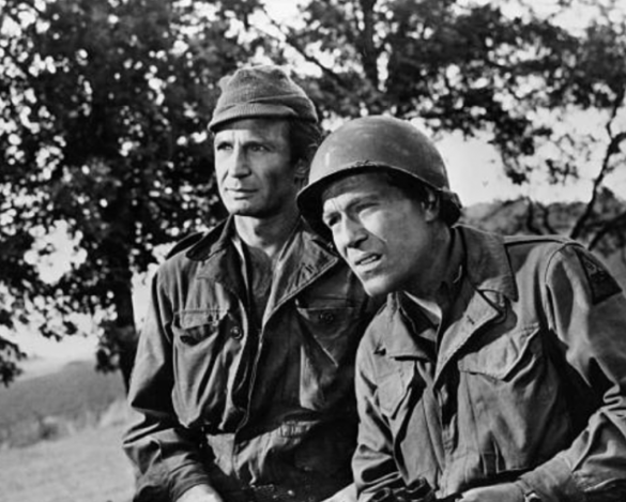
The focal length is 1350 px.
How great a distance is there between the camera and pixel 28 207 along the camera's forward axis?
8.33m

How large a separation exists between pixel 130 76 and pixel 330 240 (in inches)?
211

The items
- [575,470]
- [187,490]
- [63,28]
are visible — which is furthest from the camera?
[63,28]

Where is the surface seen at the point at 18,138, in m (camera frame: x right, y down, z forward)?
(-1.86, -0.71, 8.50)

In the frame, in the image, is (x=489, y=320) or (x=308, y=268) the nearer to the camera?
(x=489, y=320)

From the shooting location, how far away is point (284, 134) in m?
3.89

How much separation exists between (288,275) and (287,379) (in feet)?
0.98

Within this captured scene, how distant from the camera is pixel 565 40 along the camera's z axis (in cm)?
869

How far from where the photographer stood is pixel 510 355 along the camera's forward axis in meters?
2.95

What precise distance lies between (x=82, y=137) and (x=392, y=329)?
5.68m

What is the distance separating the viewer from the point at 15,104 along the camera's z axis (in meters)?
8.51

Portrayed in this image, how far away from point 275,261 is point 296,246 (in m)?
0.08

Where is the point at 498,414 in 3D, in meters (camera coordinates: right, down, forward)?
(0.41, 0.36, 2.95)

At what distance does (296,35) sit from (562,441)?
606 centimetres

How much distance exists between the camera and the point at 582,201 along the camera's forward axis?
9155 millimetres

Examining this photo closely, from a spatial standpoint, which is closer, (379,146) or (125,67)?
(379,146)

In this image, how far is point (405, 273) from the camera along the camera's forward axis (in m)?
3.07

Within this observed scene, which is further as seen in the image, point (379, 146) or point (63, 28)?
point (63, 28)

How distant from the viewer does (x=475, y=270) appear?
10.1 ft

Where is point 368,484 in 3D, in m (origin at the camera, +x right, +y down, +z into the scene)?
(0.13, 0.56, 3.20)

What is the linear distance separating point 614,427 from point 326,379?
1.09 meters

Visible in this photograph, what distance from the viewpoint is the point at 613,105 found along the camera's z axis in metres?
8.78

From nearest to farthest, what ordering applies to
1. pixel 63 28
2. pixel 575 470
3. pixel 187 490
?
pixel 575 470, pixel 187 490, pixel 63 28
